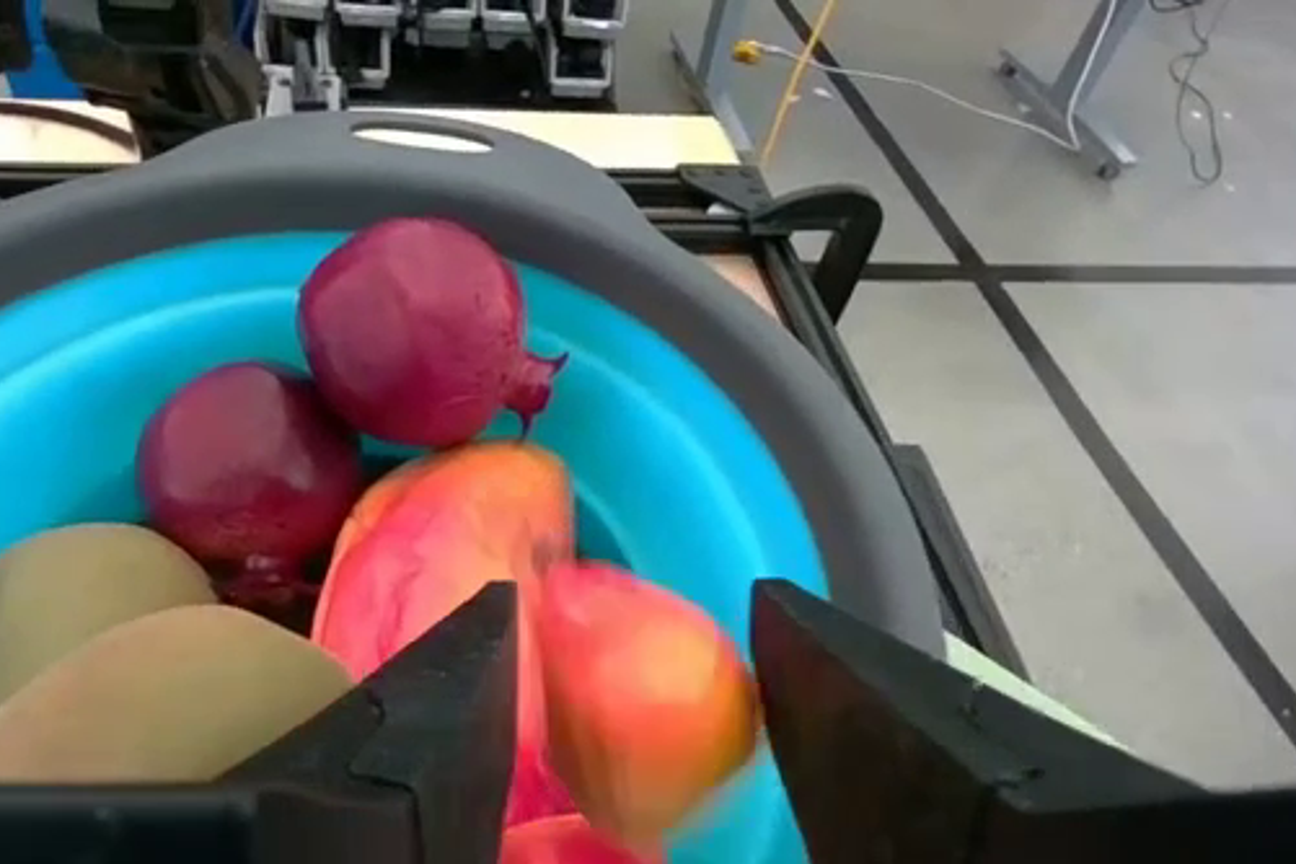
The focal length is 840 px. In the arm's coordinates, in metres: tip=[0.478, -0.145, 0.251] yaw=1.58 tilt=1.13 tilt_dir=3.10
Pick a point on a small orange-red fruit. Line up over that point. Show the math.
Small orange-red fruit: pixel (632, 697)
Going straight down, the gripper lands at: (633, 614)
Error right in the picture ≈ -0.003 m
Error up in the picture ≈ -0.017 m
Picture right, in the arm's axes = (cos(yaw), sin(yaw)) = (cos(1.58), sin(1.58)) = (-0.009, 1.000)
Picture up, in the arm's axes = (-sin(yaw), cos(yaw)) = (-1.000, -0.009)
Move = error right · picture right + error up · picture up = -0.003 · (-0.009, 1.000) + (-0.017) · (-1.000, -0.009) = (0.017, -0.003) m
Goal = tip + move = (0.478, -0.145) + (0.017, -0.003) = (0.495, -0.148) m
Length of the move = √(0.017² + (-0.003)²) = 0.017 m
Lined up to begin with (within 0.02 m)? 0.017 < 0.02, so yes
